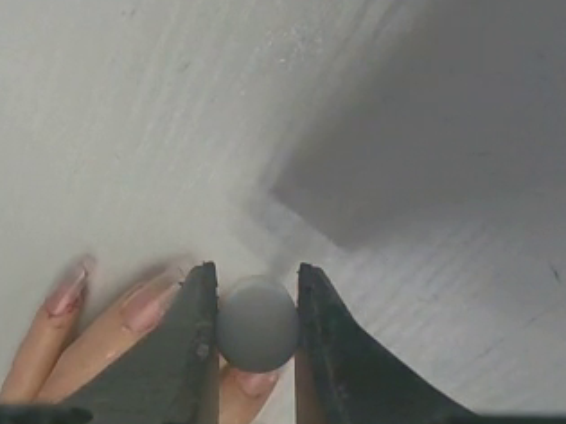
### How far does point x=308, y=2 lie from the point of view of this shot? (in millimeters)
Roughly 127 millimeters from the viewpoint.

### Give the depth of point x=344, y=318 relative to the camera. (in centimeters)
About 11.0 centimeters.

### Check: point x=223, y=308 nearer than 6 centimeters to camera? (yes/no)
no

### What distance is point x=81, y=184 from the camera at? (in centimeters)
Depth: 18.0 centimeters.

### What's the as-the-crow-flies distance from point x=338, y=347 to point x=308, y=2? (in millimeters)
My estimate is 64 millimeters.

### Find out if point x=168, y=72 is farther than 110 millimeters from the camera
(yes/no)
yes

